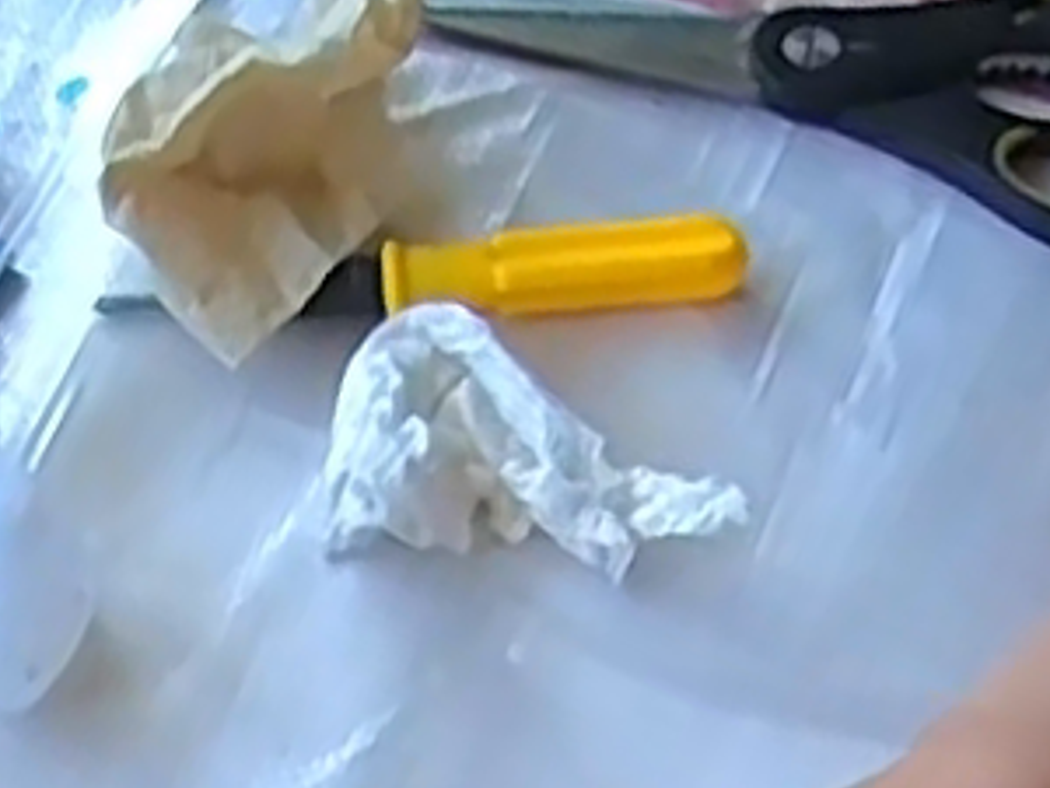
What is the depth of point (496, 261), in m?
0.433
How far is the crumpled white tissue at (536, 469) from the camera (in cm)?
40.7
